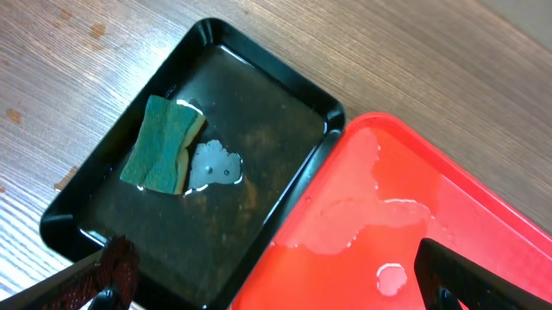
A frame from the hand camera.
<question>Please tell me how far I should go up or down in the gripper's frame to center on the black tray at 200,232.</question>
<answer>In the gripper's own frame, the vertical correction needed to align with the black tray at 200,232 is 135 millimeters down.</answer>
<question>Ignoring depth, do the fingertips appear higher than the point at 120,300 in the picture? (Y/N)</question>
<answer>Y.</answer>
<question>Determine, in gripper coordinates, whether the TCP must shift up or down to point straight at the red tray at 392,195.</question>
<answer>To aim directly at the red tray at 392,195, the end effector must shift, in its own frame, down.</answer>
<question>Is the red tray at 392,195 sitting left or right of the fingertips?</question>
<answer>From what I can see, right.</answer>
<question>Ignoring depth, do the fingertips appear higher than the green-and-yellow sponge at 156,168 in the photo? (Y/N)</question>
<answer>N.</answer>
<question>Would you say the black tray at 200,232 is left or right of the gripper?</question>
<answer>Looks like left.</answer>
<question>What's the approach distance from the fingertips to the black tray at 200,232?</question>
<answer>Looks like 162 millimeters.</answer>
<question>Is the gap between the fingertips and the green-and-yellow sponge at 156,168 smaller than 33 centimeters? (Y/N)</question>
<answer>Y</answer>
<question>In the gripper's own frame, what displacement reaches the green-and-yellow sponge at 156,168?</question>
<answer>The gripper should go 118 millimeters left, 61 millimeters down and 172 millimeters forward.</answer>
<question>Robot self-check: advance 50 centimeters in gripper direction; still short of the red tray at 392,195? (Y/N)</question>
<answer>N</answer>
